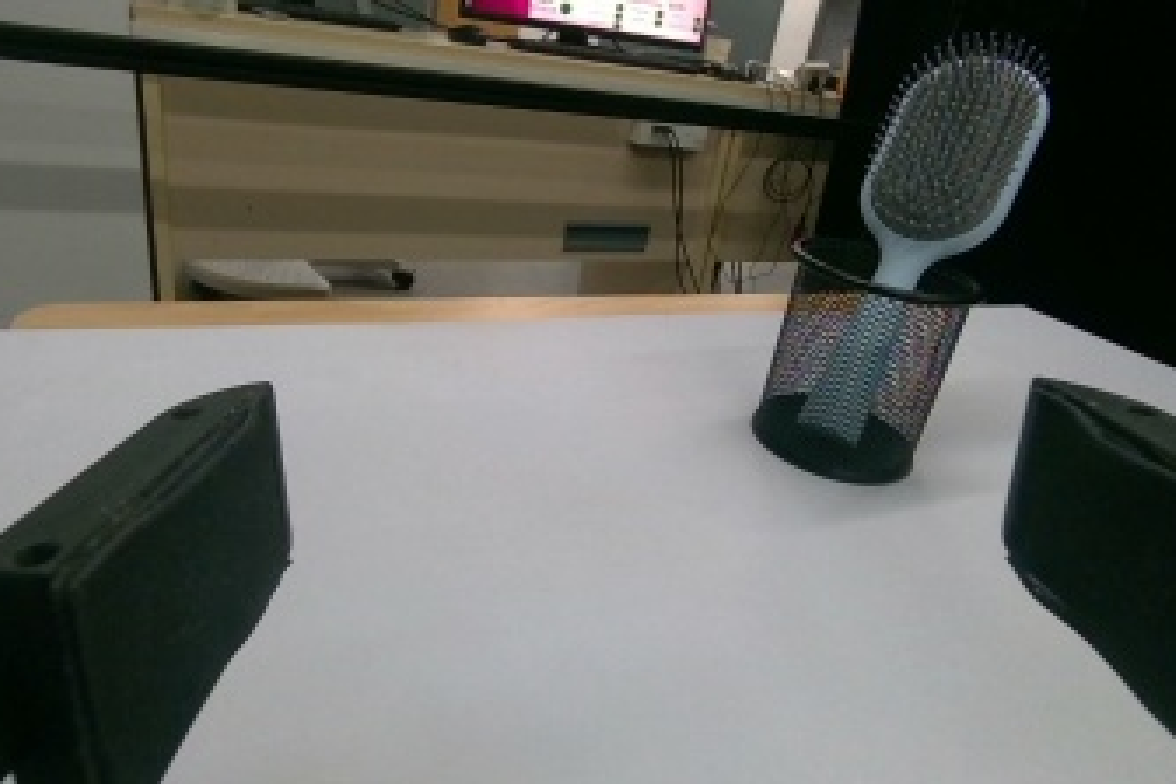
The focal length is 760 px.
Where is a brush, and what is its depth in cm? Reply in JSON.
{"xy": [967, 117], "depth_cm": 36.9}
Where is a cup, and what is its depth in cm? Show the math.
Location: (866, 348)
Endpoints: (777, 336), (936, 389)
Apparent span = √((936 - 777)² + (389 - 336)²) = 168 px
True span ≈ 7.5 cm
Depth = focal length × true span / apparent span = 760 × 7.5 / 168 = 33.9 cm
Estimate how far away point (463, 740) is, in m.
0.20
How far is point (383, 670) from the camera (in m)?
0.22
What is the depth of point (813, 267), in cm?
34.5
